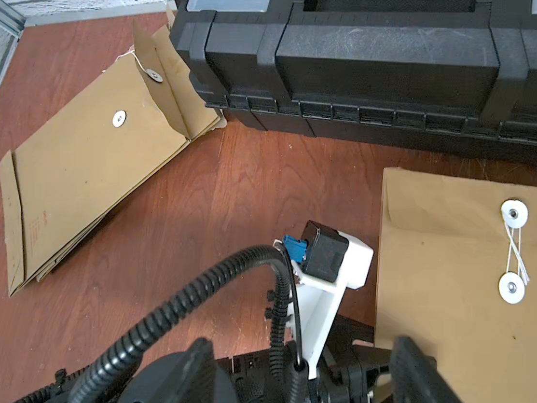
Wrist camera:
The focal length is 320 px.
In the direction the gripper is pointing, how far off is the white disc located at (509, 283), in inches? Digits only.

6.6

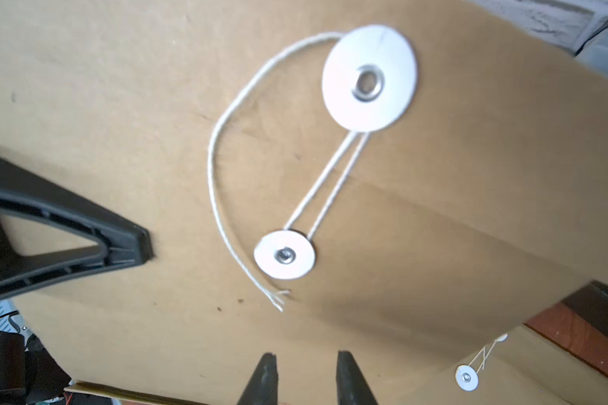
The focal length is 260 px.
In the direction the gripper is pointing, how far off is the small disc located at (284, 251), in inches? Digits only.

0.9

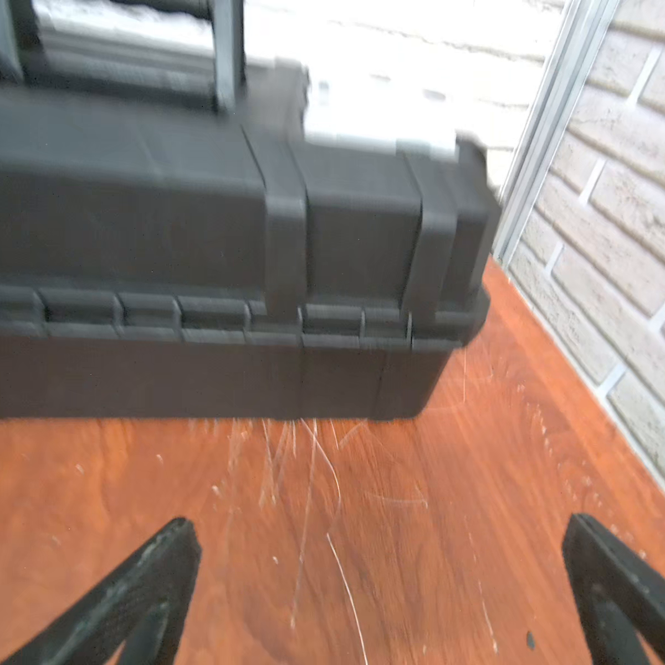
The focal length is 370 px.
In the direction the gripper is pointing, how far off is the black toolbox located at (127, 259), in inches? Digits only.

3.7

